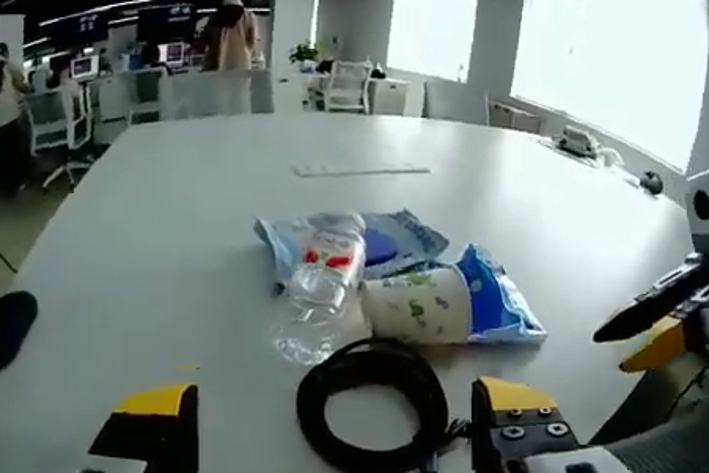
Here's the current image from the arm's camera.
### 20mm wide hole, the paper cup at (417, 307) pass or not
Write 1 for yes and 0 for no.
0

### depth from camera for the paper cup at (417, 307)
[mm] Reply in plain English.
It's about 251mm away.

